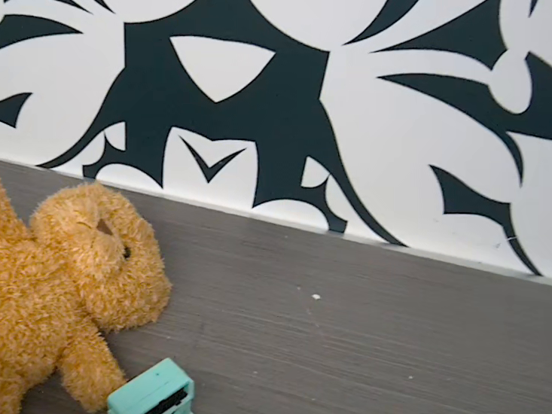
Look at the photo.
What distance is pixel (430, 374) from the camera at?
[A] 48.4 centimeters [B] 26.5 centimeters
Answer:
[A]
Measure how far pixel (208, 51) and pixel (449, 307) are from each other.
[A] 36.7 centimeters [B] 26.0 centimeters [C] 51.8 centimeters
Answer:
[A]
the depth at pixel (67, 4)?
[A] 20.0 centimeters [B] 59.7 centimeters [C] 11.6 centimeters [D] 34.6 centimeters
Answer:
[B]
